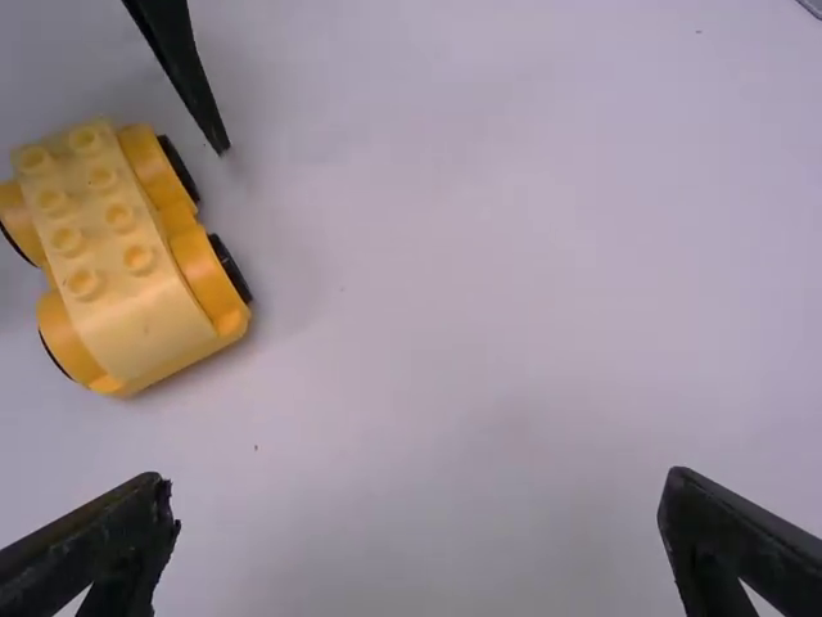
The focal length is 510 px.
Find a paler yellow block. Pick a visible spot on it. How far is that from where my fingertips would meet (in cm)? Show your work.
Where the fingertips would meet: pixel (416, 499), depth ~ 9.5 cm
Paler yellow block: pixel (149, 295), depth ~ 14.5 cm
Ahead = object depth - fingertip depth = 14.5 - 9.5 = 5.0 cm
Right of the fingertips ~ -7.7 cm
Down from the fingertips ~ -4.0 cm
Distance = sqrt(ahead**2 + right**2 + down**2) = sqrt(5.0**2 + (-7.7)**2 + (-4.0)**2) = 10.0 cm
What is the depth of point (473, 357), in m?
0.18
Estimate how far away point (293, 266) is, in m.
0.19
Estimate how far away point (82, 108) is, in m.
0.21
